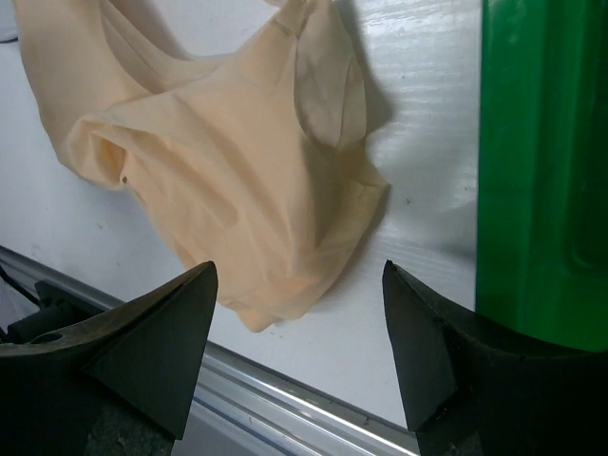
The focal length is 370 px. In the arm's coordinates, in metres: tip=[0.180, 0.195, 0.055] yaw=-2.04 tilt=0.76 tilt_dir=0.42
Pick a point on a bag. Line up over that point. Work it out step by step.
Bag: at (237, 149)
Spot straight below the gripper: (334, 248)
Error right in the picture ~ -0.047 m
Error up in the picture ~ 0.040 m
Picture right, in the arm's axes = (cos(yaw), sin(yaw)) = (cos(-2.04), sin(-2.04)) = (-0.452, -0.892)
Picture up, in the arm's axes = (-sin(yaw), cos(yaw)) = (0.892, -0.452)
Move = error right * picture right + error up * picture up = -0.047 * (-0.452, -0.892) + 0.040 * (0.892, -0.452) = (0.057, 0.024) m
New position = tip + move = (0.180, 0.195) + (0.057, 0.024) = (0.237, 0.219) m
Distance to move = sqrt(0.057**2 + 0.024**2) = 0.062 m
Lined up already (within 0.02 m)? 0.062 >= 0.02, so no
